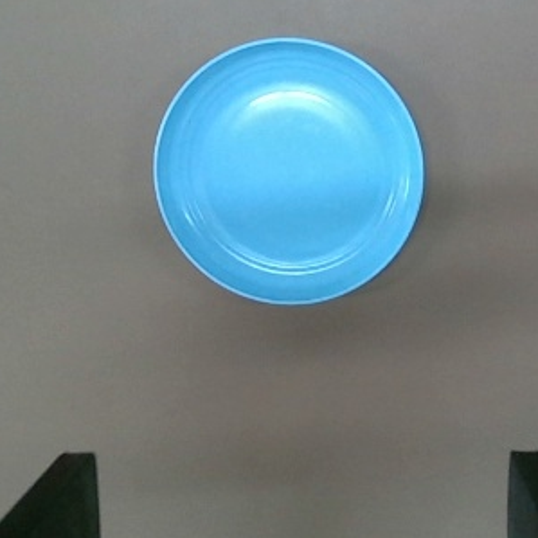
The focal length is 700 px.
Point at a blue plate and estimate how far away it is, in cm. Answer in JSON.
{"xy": [290, 155], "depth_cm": 52.3}
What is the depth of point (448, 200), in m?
0.535
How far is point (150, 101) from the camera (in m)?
0.522
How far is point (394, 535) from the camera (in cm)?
59.5
